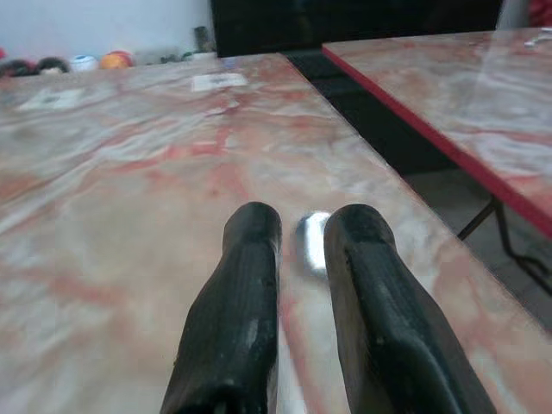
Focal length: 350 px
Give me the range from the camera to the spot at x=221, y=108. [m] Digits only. 0.518
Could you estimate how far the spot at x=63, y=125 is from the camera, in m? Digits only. 0.496
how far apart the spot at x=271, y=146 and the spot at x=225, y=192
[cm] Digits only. 10.4
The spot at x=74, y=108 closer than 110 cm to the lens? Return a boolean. True
